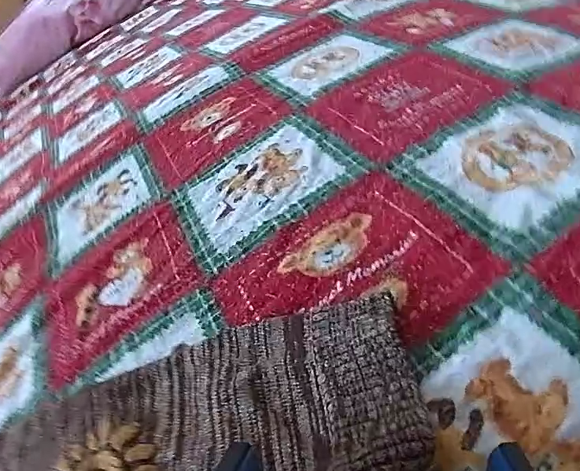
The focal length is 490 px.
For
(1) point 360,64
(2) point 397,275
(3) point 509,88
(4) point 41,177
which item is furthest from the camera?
(4) point 41,177

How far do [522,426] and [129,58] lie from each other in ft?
2.239

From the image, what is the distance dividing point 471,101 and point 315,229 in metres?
0.117

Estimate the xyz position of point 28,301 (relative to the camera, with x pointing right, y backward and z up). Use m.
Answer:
(-0.171, -0.280, -0.034)

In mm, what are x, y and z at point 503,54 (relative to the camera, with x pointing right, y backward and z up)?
(132, -281, 125)

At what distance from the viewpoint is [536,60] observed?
0.859ft

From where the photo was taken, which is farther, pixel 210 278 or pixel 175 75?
pixel 175 75

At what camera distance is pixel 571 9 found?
0.323 metres

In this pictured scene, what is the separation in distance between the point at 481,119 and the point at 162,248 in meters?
0.179

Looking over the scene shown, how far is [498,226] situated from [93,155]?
1.153 ft

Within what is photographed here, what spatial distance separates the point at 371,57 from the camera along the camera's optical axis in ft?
1.097

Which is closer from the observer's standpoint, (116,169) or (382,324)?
(382,324)

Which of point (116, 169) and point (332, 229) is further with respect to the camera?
point (116, 169)

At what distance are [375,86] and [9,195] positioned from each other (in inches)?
15.10

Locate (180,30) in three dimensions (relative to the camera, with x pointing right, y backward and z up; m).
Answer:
(-0.166, -0.650, 0.302)

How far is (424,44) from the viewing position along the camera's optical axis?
32.7 centimetres

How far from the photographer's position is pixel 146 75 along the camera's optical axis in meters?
0.540

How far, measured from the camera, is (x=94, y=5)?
1045 mm

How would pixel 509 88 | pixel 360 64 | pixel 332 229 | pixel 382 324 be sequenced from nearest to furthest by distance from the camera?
pixel 382 324 → pixel 332 229 → pixel 509 88 → pixel 360 64

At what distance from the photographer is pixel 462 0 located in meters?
0.390

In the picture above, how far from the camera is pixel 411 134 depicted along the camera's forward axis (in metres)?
0.243

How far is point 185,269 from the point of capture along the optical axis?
233 mm

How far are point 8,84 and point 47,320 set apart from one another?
112.0 centimetres
